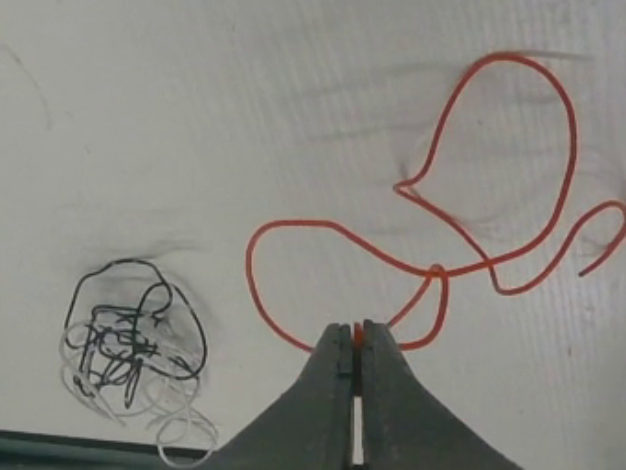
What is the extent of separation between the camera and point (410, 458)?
0.258 ft

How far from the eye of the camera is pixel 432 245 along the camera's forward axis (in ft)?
0.852

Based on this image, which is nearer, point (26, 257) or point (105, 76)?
point (105, 76)

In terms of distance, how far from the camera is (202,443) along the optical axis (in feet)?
1.305

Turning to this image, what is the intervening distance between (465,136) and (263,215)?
0.087 meters

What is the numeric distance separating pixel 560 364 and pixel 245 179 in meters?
0.143

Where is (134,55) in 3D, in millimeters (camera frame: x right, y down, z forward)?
(-60, -61, 250)

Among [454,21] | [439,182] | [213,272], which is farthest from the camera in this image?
[213,272]

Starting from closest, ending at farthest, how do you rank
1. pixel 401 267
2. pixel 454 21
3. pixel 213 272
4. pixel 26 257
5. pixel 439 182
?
pixel 454 21
pixel 439 182
pixel 401 267
pixel 213 272
pixel 26 257

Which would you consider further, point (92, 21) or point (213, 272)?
point (213, 272)

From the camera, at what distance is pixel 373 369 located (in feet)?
0.370

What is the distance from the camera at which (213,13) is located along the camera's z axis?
0.230 m

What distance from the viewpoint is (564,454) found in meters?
0.310

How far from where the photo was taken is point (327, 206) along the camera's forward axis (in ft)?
0.867

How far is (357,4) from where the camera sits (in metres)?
0.213

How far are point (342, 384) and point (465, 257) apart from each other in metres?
0.161

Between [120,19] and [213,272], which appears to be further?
[213,272]

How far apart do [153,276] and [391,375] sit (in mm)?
226

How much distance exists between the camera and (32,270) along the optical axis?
0.345 meters

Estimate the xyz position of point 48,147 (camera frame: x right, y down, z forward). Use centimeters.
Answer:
(-10.4, -3.4, 29.1)

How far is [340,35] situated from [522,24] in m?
0.055

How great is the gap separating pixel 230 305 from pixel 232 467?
0.241 metres

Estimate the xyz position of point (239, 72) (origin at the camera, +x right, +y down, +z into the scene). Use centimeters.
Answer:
(-2.4, -5.4, 24.1)
